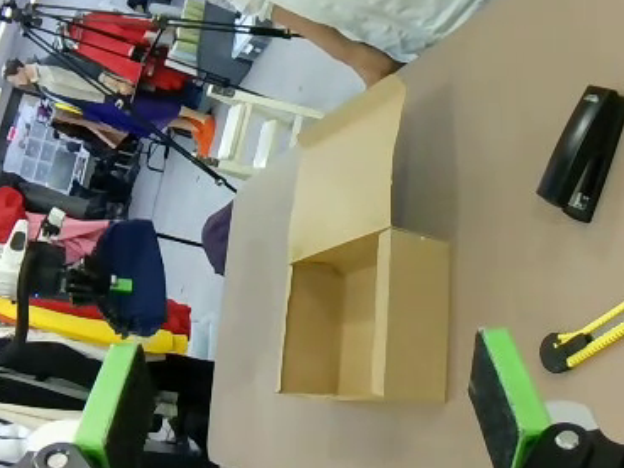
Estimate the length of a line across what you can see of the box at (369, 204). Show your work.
Actual size ≈ 40.2 cm
Edges: (362, 400), (374, 88)
Size in pixels = √((374 − 362)² + (400 − 88)²) = 312 px
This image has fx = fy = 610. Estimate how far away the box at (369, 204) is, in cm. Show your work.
Distance = focal length × actual size / size in pixels = 610 × 40.2 / 312 = 78.6 cm
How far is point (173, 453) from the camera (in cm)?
277.2
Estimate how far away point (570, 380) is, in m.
0.479
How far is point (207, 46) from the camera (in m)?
4.145
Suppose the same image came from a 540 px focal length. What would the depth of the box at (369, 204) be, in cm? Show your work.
Distance = focal length × actual size / size in pixels = 540 × 40.2 / 312 = 69.6 cm
